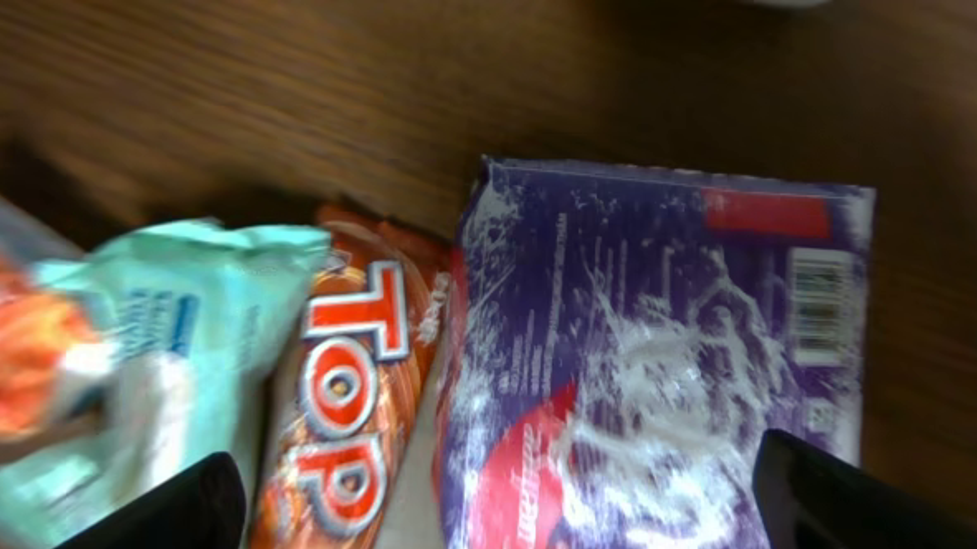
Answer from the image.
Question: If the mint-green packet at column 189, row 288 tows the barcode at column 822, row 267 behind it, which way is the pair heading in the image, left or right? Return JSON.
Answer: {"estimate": "left"}

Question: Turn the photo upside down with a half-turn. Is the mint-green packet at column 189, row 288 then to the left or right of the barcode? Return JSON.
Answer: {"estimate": "right"}

